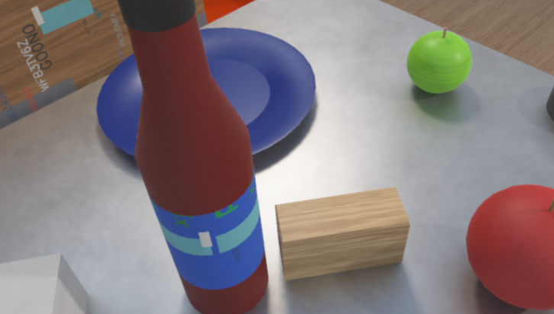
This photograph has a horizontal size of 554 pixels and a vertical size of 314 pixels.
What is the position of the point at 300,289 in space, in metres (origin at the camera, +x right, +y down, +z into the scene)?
(0.017, 0.093, 0.356)

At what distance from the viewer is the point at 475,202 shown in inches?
15.73

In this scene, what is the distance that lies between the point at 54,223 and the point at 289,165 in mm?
198

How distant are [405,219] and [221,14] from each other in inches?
73.03

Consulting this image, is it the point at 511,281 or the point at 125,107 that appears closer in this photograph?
the point at 511,281

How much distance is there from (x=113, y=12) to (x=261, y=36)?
0.408 m

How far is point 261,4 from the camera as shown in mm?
631

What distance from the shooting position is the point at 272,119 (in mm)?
466

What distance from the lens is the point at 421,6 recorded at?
6.687 ft

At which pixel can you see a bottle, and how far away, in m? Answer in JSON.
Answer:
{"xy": [193, 152], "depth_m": 0.237}

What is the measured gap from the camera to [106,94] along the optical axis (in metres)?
0.500

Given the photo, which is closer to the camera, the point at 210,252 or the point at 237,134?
the point at 237,134

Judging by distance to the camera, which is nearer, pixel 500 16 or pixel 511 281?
pixel 511 281

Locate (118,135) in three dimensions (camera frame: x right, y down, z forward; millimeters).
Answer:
(-143, -19, 459)

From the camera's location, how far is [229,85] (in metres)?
0.515

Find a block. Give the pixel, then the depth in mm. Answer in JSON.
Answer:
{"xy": [341, 232], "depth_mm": 330}

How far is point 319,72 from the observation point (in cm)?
52.9

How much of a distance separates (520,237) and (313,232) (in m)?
0.125

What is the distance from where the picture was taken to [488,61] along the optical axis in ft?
1.723
